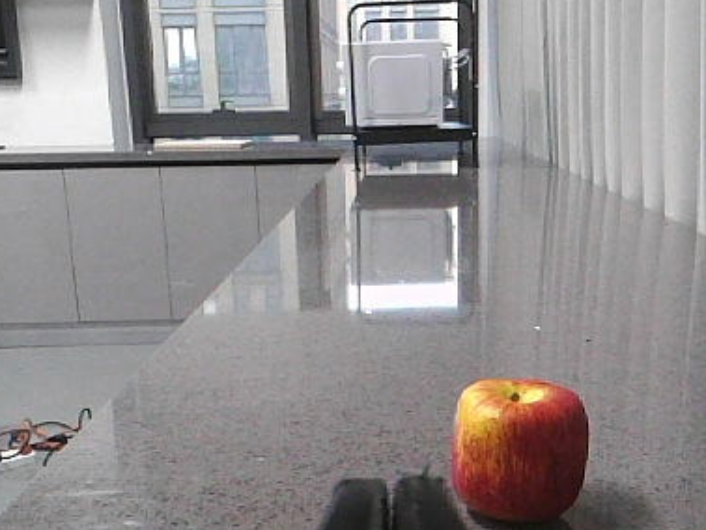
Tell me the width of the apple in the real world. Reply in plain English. To grasp the apple, the gripper must open about 2.6 inches.
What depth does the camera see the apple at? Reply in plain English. The apple sits 17.4 inches from the camera.
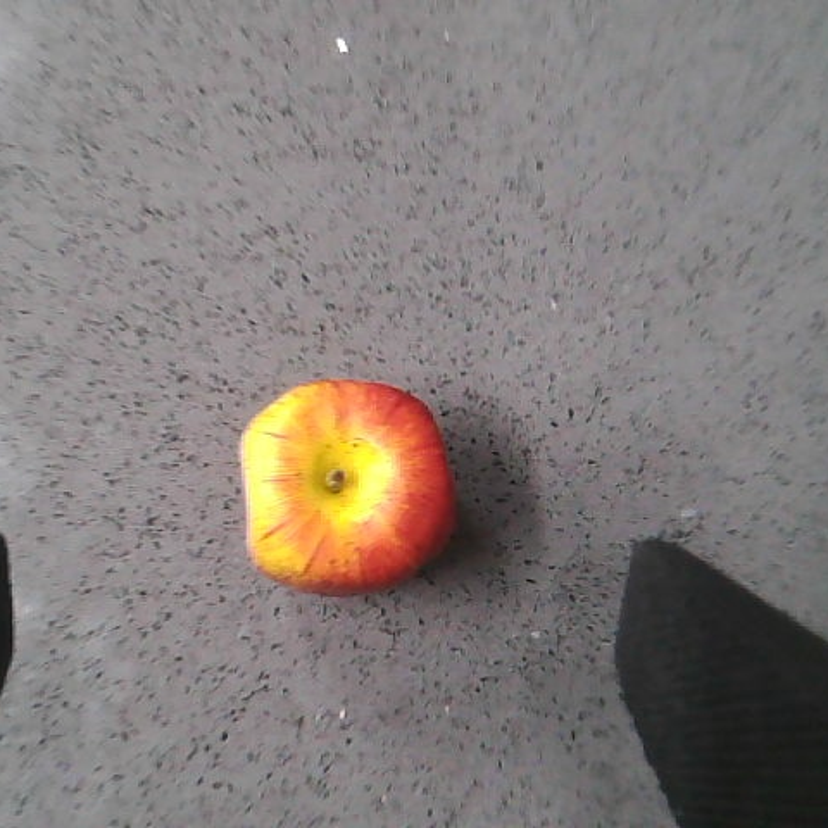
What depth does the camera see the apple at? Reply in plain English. The apple sits 9.8 inches from the camera.
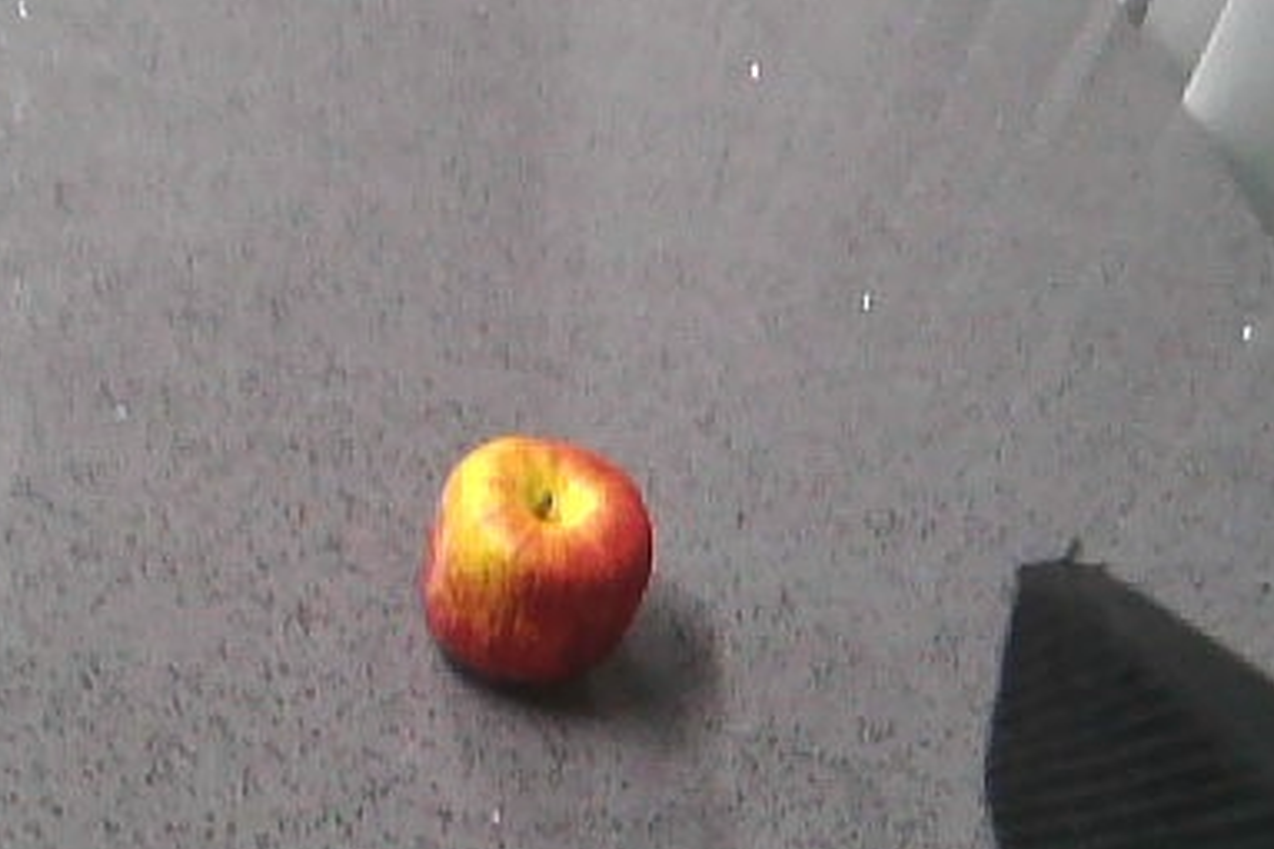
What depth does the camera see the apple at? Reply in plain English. The apple sits 19.1 inches from the camera.
